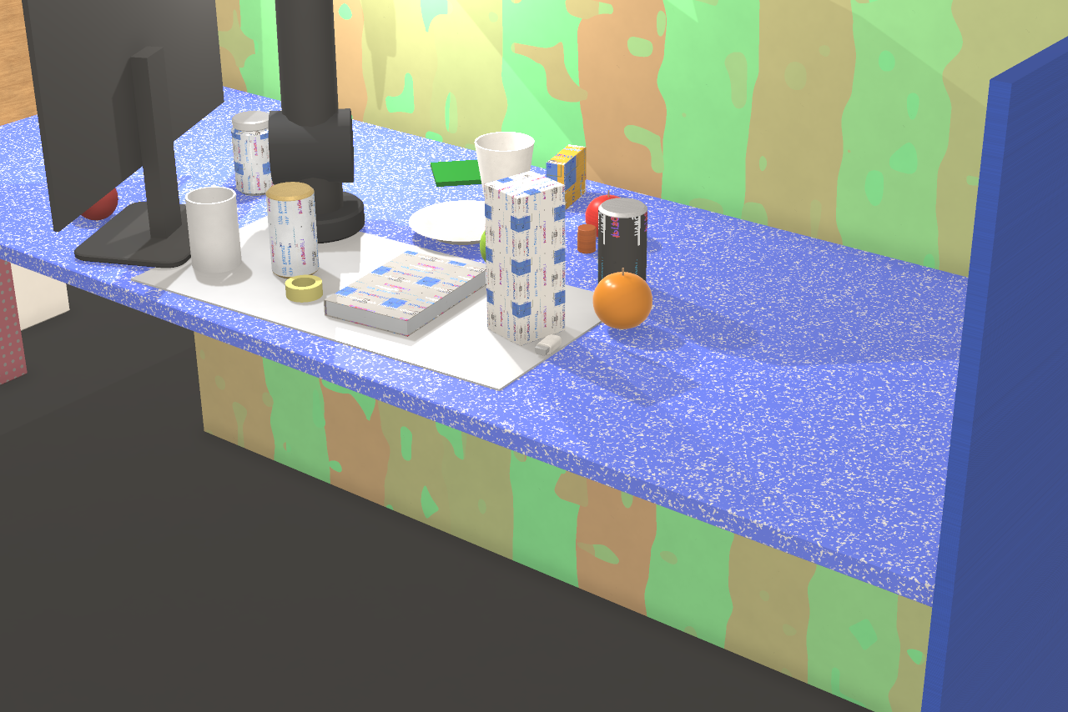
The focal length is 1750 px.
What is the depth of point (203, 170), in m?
2.84
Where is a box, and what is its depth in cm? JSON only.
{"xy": [569, 172], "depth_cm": 265.4}
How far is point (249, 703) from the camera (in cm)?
284.3
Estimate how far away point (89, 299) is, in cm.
429.4
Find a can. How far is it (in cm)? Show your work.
Pixel: (292, 229)
Edge pixels: (289, 182), (295, 275)
Size in pixels = √((295 − 289)² + (275 − 182)²) = 93 px
Physical size ≈ 12.9 cm
Distance = focal length × physical size ÷ size in pixels = 1750 × 12.9 ÷ 93 = 242.7 cm
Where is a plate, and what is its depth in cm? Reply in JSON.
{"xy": [451, 222], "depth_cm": 260.8}
